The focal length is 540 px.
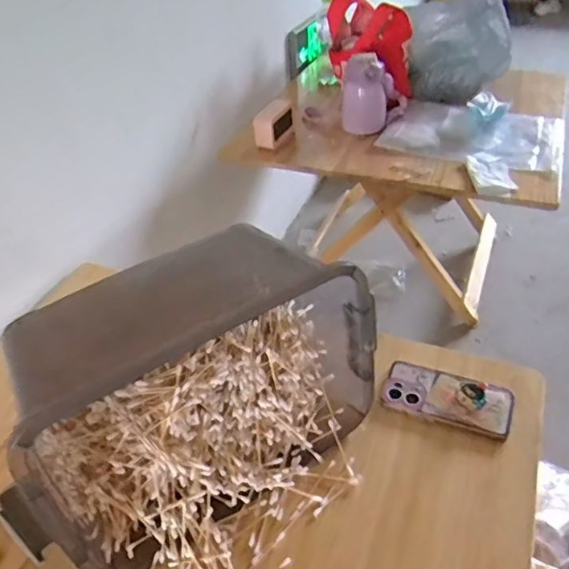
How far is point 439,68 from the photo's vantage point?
1.558 metres

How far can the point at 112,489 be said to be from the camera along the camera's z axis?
567 millimetres

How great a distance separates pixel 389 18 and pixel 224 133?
0.507 m

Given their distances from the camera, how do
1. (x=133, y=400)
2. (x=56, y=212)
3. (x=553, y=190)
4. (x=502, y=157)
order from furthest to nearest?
(x=502, y=157) → (x=553, y=190) → (x=56, y=212) → (x=133, y=400)

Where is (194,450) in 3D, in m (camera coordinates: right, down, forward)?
(-0.101, 0.187, 0.603)

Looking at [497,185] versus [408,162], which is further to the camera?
[408,162]

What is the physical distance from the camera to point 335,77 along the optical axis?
1.576 metres

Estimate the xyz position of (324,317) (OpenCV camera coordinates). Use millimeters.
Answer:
(51, 43, 689)

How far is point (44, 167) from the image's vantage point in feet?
3.399

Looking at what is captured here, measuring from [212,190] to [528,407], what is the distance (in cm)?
90.3

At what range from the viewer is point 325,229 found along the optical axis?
79.27 inches

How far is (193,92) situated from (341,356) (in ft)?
2.912

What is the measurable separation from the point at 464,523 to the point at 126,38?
1.152 metres

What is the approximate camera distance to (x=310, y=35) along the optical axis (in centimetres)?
172.3

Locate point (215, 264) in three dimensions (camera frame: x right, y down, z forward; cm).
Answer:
(-6.8, -1.9, 53.7)

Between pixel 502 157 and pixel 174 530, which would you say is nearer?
pixel 174 530

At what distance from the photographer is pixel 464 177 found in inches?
47.14

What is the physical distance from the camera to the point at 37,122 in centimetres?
103.8

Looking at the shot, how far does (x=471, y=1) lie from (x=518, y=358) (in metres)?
0.970

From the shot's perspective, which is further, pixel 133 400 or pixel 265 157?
pixel 265 157

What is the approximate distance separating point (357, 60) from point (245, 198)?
423 mm

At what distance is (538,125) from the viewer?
1.363 metres

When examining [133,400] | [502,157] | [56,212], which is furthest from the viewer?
[502,157]
